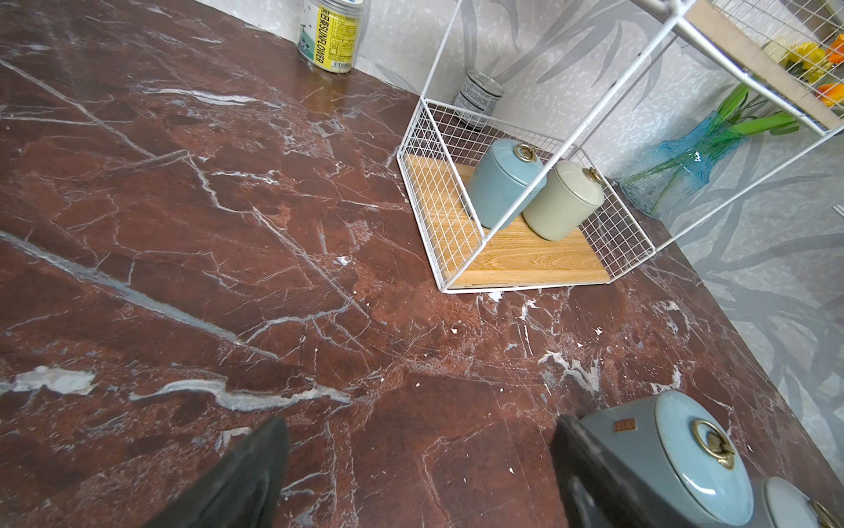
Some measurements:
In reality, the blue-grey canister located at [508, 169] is 6 centimetres wide.
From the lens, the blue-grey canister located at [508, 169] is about 32 centimetres away.
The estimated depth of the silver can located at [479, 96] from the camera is 50 centimetres.
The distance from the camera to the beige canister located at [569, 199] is 36 centimetres.
